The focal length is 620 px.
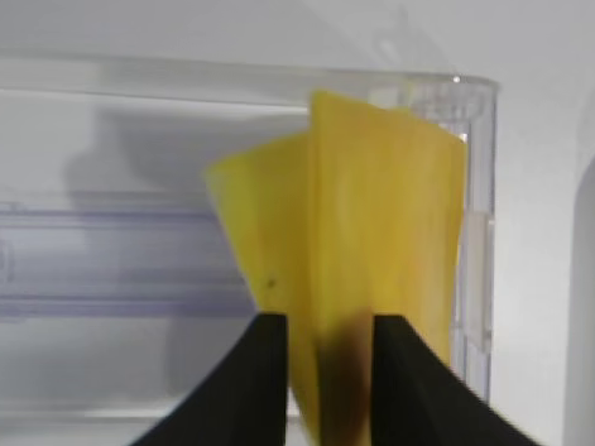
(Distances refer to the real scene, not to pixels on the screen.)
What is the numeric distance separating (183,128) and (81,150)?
0.109 feet

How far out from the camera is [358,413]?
0.129 m

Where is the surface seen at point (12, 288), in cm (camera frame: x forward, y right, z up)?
(20.7, -9.2, -2.1)

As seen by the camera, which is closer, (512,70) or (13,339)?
(512,70)

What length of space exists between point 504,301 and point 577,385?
37 millimetres

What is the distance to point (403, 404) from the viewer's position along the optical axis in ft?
0.291

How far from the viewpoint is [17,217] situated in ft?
0.671

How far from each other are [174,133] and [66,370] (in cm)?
8.6

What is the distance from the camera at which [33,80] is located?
0.654 feet

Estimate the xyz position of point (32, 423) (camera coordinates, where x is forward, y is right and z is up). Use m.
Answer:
(0.212, -0.088, -0.066)

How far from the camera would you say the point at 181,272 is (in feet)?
0.665

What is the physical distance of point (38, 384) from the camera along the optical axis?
21.0 cm

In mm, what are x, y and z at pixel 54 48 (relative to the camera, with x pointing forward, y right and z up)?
(198, -75, 54)

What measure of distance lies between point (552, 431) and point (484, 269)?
58mm

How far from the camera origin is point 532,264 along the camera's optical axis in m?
0.195

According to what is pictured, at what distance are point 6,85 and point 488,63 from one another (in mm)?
150

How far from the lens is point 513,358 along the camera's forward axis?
0.652 feet

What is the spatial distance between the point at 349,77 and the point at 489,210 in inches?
2.40

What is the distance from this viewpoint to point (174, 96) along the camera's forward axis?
19.7cm
